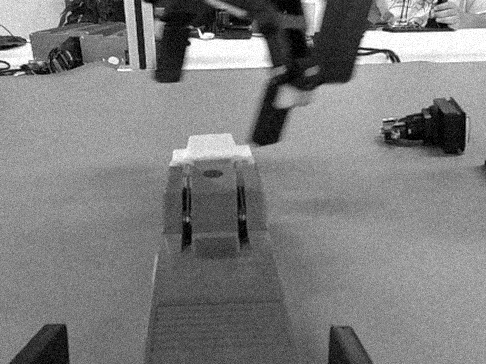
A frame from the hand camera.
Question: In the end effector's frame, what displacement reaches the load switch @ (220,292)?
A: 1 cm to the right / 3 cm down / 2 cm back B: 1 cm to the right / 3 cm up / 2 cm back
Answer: B

